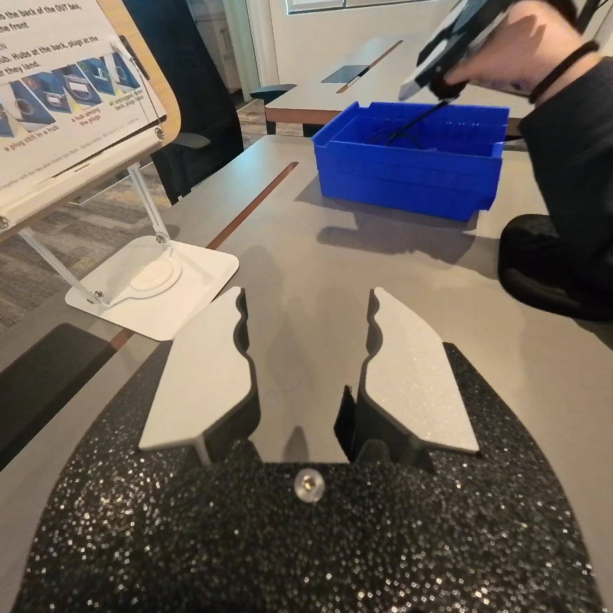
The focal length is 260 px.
Out of the spot at pixel column 480, row 264 and the spot at pixel column 605, row 317, which one is the farther away?
A. the spot at pixel column 480, row 264
B. the spot at pixel column 605, row 317
A
In terms of distance from the camera, does the spot at pixel column 181, row 101 exceed the spot at pixel column 329, row 250?
A. No
B. Yes
B
From where this photo was taken, how far away is the spot at pixel column 322, row 67?
A. 76 in
B. 45 in
C. 129 in
D. 218 in
C
How far would I have to move to get from the spot at pixel column 480, row 264 to the spot at pixel column 205, row 421 in a straight line?
A. 16 in
B. 30 in
A
In this picture, how far from the camera is the spot at pixel column 32, row 428?
A. 11 in
B. 17 in
A
Give me the direct distance from the spot at pixel column 32, row 428 to the spot at pixel column 605, row 317.
A. 52 in
B. 25 in
C. 12 in
D. 110 in
B
I'd like to know the distance between the spot at pixel column 329, row 250 and the spot at pixel column 322, row 67.
A. 249 in
B. 162 in
B
